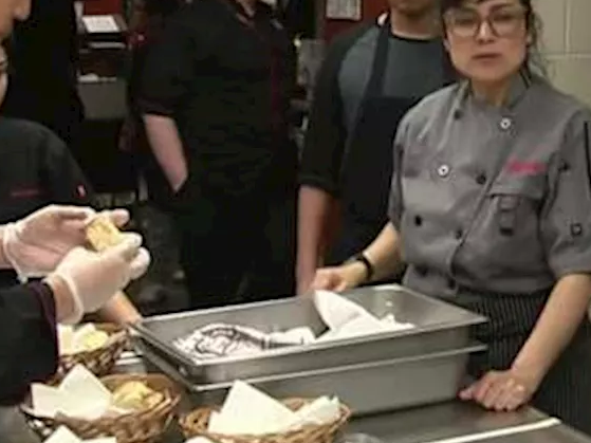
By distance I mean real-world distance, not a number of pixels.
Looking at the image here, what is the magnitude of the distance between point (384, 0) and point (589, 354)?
2.45 m

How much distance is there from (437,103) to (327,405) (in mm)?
828

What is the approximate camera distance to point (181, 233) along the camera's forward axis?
14.1ft

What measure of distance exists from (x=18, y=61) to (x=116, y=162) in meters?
2.22

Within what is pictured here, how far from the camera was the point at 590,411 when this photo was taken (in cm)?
251

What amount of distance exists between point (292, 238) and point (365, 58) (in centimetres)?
116

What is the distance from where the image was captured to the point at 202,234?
4.27 metres

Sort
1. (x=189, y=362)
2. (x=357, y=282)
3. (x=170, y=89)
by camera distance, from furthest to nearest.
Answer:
(x=170, y=89), (x=357, y=282), (x=189, y=362)

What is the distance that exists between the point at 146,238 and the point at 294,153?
1722 mm

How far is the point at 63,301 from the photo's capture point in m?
1.89

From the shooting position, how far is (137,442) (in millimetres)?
1977

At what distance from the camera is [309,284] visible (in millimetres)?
3390

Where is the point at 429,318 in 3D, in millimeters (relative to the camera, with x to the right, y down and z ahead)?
(214, 155, 2288)

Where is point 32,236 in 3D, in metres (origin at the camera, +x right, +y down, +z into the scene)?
(-0.42, 0.02, 2.29)

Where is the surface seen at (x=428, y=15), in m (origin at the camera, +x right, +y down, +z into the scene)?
(0.30, -0.47, 3.27)

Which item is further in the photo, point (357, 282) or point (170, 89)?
point (170, 89)

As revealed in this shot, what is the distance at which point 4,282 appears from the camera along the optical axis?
2.51 meters

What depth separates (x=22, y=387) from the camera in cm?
180

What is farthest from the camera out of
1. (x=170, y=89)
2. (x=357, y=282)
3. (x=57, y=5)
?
(x=57, y=5)

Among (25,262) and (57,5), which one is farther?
(57,5)

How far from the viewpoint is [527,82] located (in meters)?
2.51

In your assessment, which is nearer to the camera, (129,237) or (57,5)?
(129,237)

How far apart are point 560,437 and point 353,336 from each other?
1.11ft
